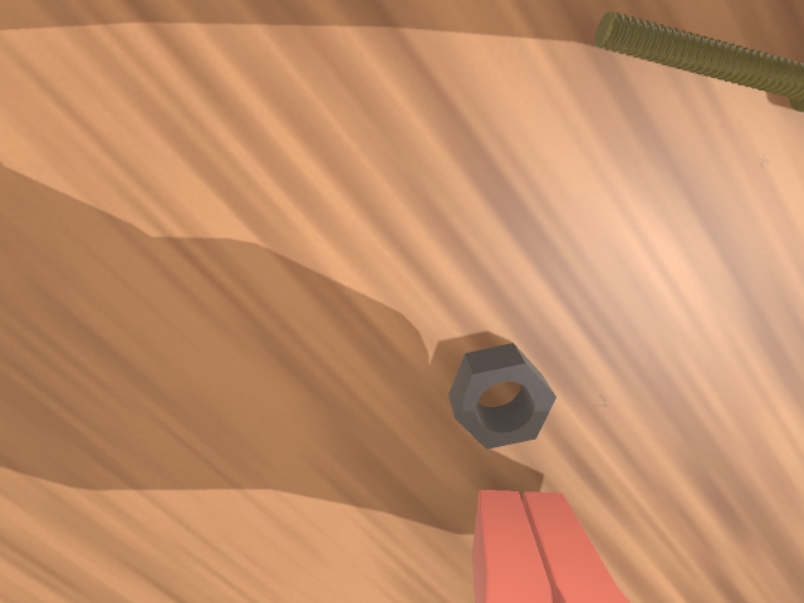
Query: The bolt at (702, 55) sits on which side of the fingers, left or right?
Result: Right.
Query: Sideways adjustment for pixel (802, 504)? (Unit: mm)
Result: Right by 66 millimeters.
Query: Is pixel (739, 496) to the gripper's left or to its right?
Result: Right.
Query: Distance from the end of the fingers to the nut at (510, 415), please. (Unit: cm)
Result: About 2.6 centimeters.
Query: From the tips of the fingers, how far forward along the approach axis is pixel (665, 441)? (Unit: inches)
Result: About 0.2 inches.
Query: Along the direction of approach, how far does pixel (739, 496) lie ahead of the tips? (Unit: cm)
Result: About 0.7 centimeters.
